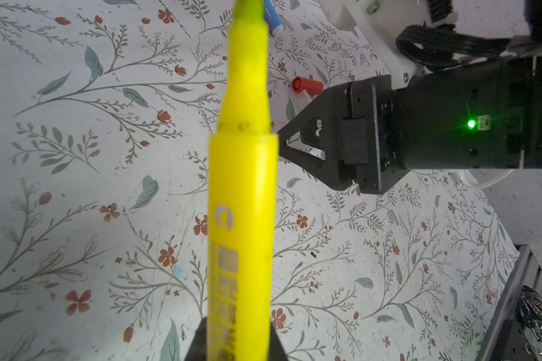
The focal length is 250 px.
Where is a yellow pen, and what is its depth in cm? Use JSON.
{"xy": [240, 327], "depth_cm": 5.1}
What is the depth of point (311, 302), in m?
0.227
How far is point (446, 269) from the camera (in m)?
0.340
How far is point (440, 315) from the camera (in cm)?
30.5
